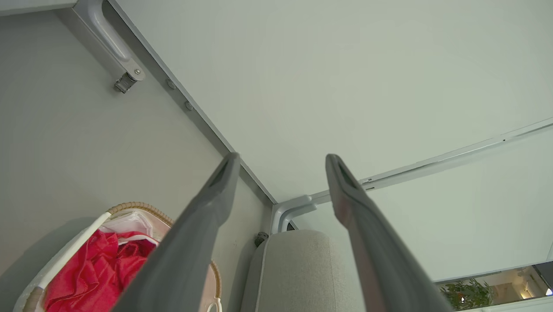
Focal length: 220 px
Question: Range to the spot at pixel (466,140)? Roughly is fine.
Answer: 28 in

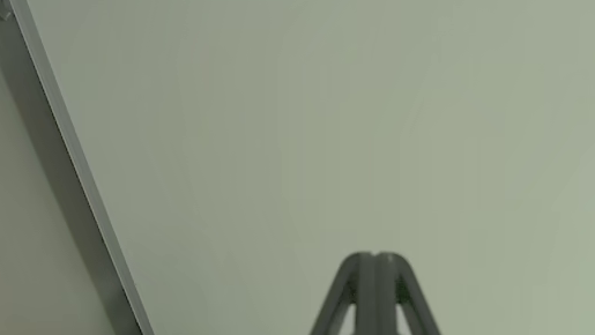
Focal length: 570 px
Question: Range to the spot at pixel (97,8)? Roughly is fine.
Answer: 26 in

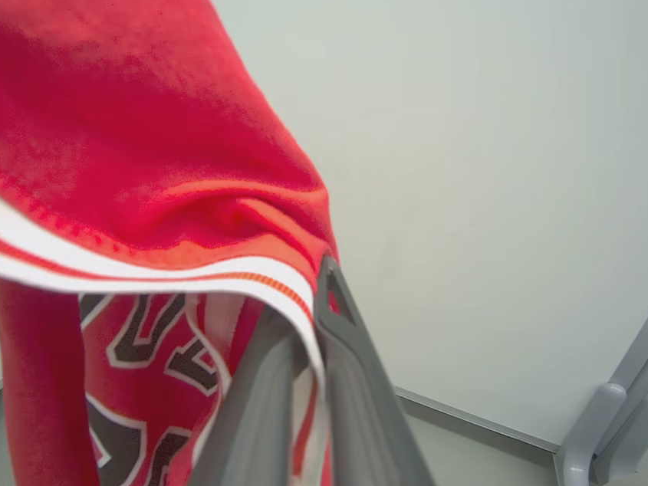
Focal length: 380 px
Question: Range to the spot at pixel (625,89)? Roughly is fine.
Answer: 18 in

